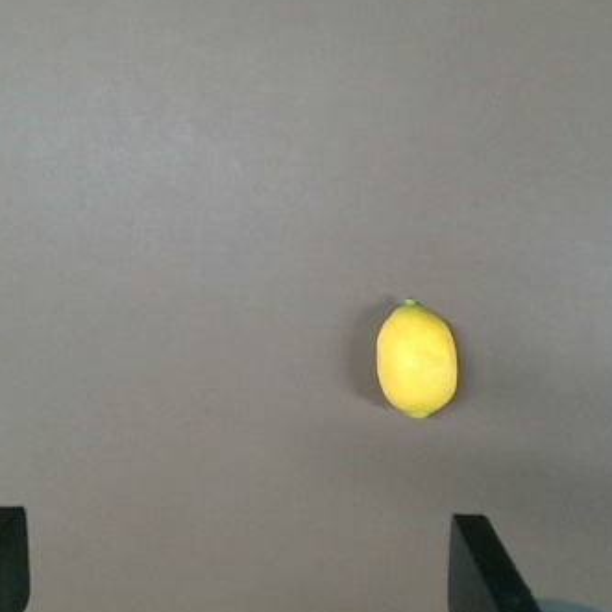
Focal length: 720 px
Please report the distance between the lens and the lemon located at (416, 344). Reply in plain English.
The lemon located at (416, 344) sits about 546 mm away.

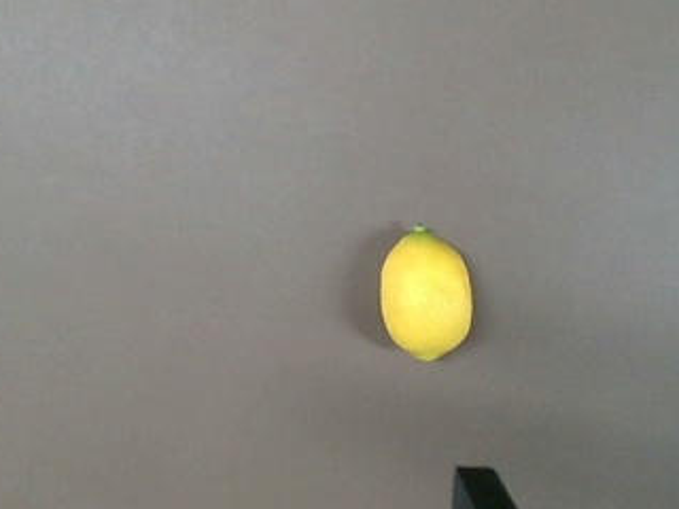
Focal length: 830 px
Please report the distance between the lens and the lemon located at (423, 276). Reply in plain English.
The lemon located at (423, 276) sits about 555 mm away.

